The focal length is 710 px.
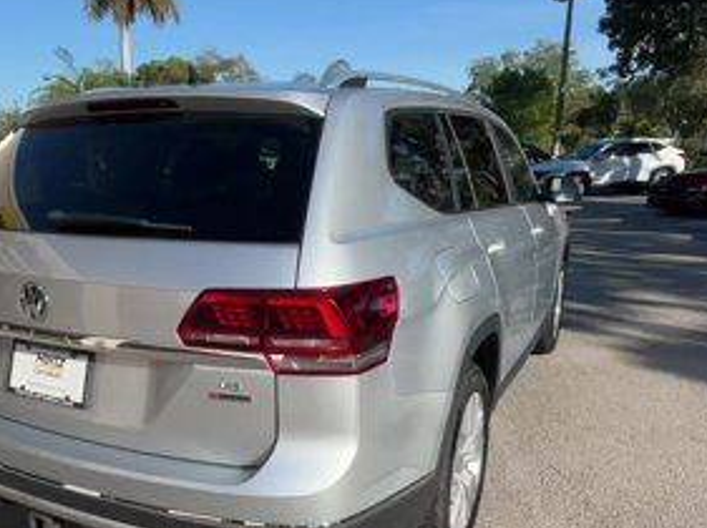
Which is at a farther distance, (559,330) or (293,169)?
(559,330)

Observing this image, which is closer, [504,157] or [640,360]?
[504,157]

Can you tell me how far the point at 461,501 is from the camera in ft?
9.28

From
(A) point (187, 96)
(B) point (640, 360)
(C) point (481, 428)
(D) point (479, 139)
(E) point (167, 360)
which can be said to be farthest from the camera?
(B) point (640, 360)

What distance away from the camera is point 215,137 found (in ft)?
7.50

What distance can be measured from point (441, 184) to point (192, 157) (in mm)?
1051

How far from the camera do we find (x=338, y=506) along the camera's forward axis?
6.36ft

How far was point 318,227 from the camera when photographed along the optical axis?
1993 mm

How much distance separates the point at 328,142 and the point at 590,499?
228 centimetres

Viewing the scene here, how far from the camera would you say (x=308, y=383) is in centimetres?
191

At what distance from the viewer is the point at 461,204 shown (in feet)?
9.88

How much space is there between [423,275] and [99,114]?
1272mm

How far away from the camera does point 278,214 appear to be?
2.04 metres

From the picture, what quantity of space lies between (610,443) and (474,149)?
6.17ft

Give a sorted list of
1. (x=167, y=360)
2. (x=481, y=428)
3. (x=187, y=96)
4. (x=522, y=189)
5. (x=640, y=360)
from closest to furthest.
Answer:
1. (x=167, y=360)
2. (x=187, y=96)
3. (x=481, y=428)
4. (x=522, y=189)
5. (x=640, y=360)

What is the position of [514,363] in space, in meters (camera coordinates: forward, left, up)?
(3.80, -0.82, -0.53)

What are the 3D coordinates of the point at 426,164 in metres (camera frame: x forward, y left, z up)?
(2.80, -0.26, 0.37)

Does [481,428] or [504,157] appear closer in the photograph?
[481,428]

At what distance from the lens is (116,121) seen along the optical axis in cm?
247

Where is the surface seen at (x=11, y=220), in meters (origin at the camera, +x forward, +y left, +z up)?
(2.34, 1.18, 0.15)

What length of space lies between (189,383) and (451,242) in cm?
114

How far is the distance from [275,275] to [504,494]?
211 cm

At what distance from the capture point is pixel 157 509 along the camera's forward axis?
6.43 ft
